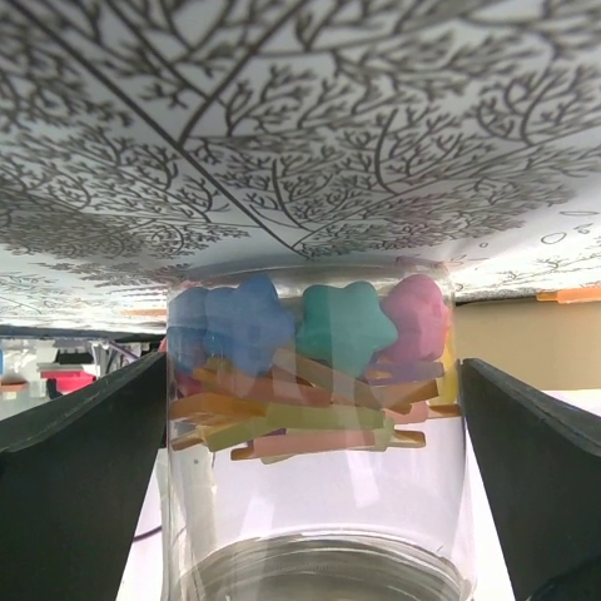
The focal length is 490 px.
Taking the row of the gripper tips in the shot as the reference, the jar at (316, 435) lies below it.
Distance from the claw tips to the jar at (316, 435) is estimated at 0.04 m.
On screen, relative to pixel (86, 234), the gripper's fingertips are lower.
